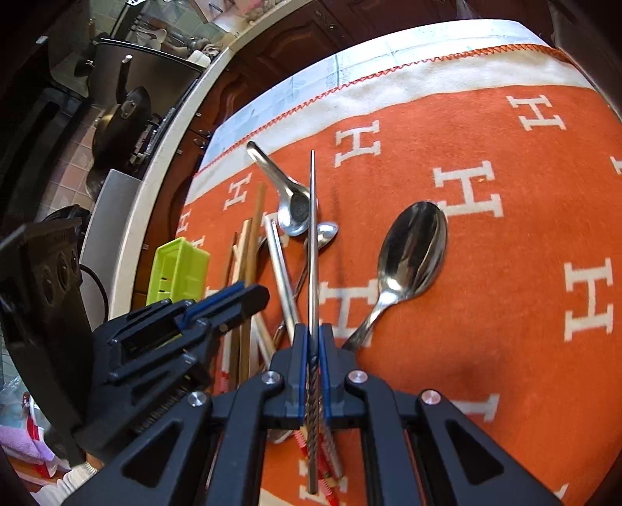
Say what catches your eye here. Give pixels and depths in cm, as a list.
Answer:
- flat-bottomed metal soup spoon (290, 202): 21.6 cm
- small metal spoon (325, 234): 18.4 cm

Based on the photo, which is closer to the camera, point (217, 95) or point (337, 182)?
point (337, 182)

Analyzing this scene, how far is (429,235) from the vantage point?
0.120 metres

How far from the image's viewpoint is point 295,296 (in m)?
0.187

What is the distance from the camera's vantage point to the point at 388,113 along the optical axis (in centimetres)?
17.7

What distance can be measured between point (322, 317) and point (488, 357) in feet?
0.384

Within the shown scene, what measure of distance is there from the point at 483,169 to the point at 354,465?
224 mm

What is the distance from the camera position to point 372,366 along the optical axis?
141 mm

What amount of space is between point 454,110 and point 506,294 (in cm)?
15.0

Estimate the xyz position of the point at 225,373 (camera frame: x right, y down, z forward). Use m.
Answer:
(-0.087, 0.106, 0.213)

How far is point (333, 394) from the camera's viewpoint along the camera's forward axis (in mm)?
73

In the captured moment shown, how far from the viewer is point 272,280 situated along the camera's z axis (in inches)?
8.35

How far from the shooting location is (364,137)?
0.616ft

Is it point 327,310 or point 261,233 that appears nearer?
point 327,310

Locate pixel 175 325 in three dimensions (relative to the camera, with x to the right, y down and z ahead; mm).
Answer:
(-89, 38, 135)

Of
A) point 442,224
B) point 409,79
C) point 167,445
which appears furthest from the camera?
point 409,79

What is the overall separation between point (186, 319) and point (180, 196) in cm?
45.5

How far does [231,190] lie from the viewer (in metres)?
0.306
